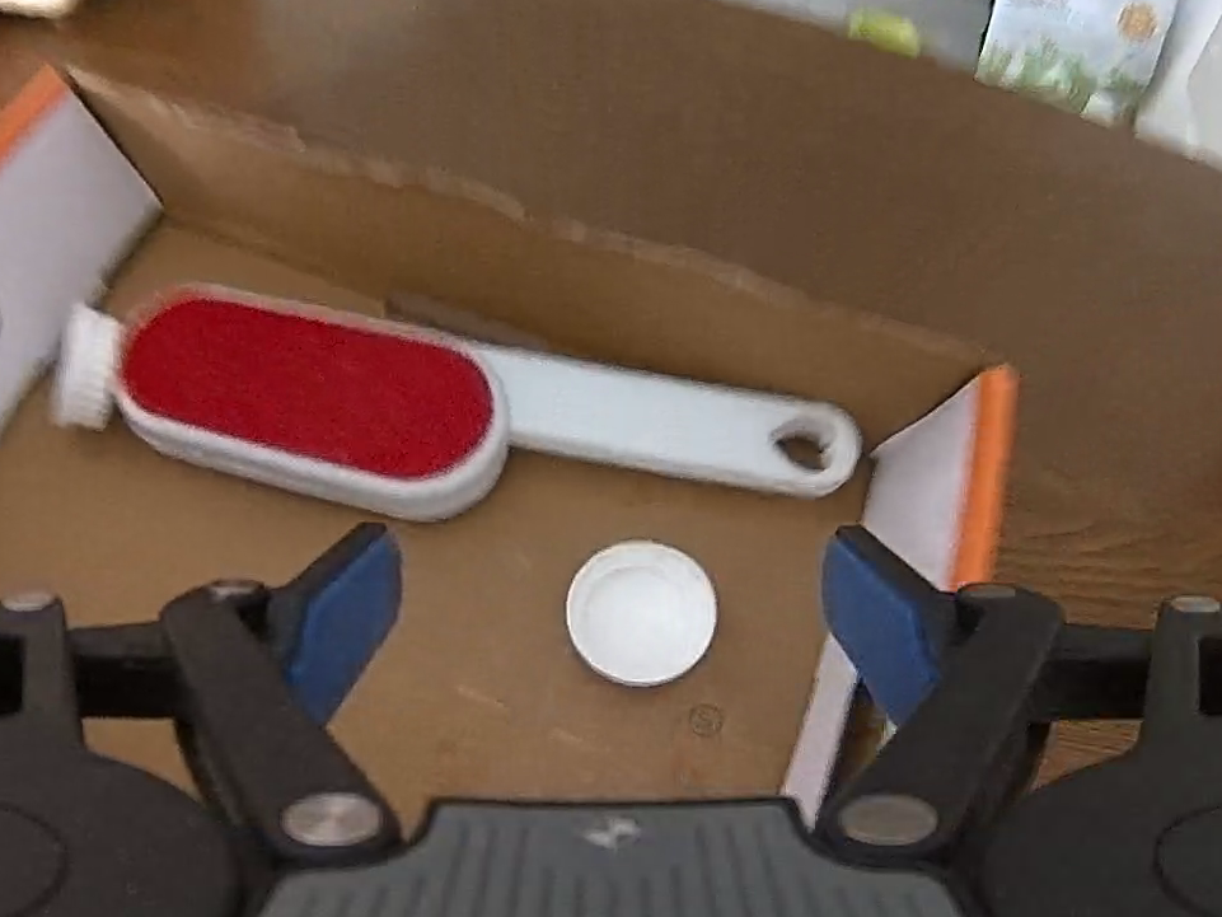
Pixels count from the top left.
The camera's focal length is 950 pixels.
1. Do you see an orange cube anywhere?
No
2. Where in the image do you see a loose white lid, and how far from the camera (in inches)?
(642, 608), 10.1 inches
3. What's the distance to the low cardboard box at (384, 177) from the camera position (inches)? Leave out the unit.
10.9
